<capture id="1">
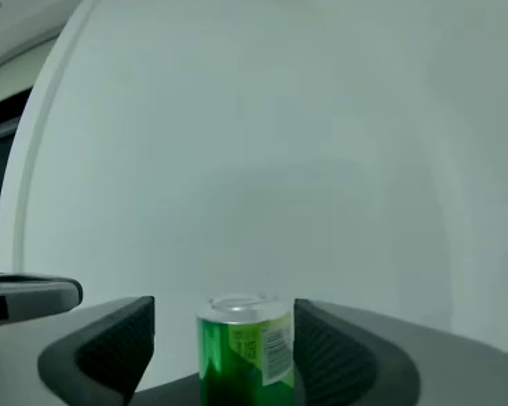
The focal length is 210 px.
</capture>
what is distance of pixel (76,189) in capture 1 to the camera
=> 15.1 in or so.
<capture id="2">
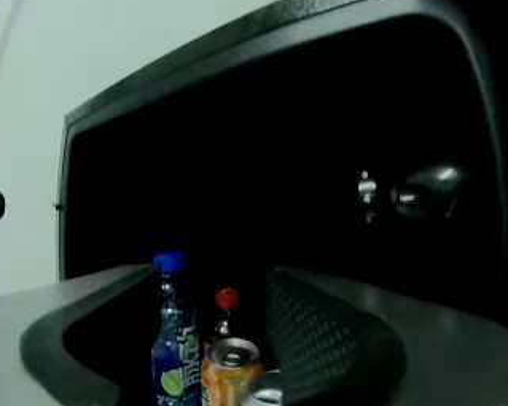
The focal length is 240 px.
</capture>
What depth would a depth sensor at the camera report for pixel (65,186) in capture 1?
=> Depth: 15.0 in.
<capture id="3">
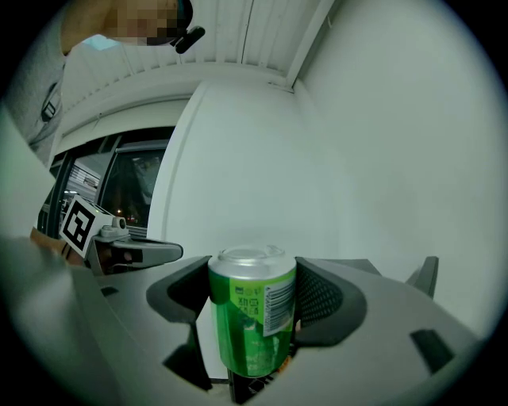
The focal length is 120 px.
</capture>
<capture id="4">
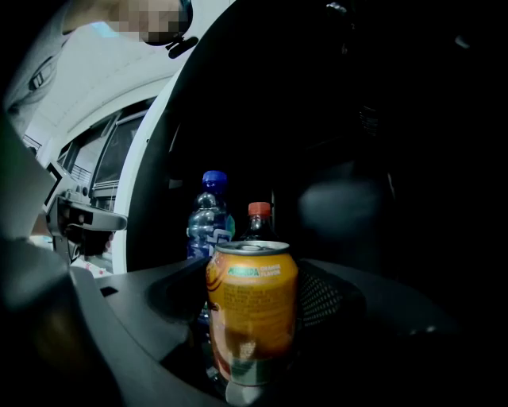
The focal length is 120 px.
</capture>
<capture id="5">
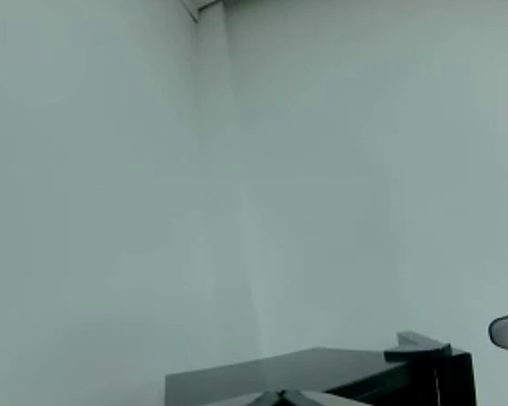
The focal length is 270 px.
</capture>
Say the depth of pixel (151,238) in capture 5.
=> It's about 26.2 in away.
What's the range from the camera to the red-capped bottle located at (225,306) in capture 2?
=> Somewhere near 11.5 in.
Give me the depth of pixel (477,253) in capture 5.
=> I'd say 25.9 in.
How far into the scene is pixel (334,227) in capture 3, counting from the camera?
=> 23.5 in.
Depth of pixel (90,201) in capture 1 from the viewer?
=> About 15.0 in from the camera.
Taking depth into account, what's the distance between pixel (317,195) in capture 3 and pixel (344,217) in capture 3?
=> Close to 8.9 in.
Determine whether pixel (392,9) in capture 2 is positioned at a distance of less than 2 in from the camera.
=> no
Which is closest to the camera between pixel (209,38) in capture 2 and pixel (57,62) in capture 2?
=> Pixel (209,38) in capture 2 is the nearer one.
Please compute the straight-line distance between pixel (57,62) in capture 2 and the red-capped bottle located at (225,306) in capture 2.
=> 26.1 in or so.
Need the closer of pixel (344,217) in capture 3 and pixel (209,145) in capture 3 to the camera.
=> The closer one is pixel (344,217) in capture 3.
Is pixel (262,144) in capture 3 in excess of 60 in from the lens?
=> no
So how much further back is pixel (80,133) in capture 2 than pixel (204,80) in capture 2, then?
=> Around 3.0 in deeper.
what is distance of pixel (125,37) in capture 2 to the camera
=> 18.6 in, roughly.
